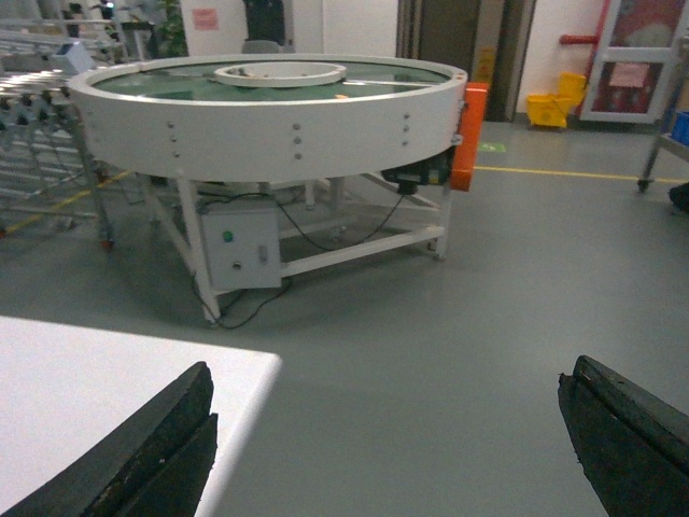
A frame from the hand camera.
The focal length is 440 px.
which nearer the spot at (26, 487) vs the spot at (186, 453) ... The spot at (186, 453)
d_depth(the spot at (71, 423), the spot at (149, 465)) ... 31.1 cm
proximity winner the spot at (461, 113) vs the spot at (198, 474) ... The spot at (198, 474)
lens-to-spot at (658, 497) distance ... 7.2 cm
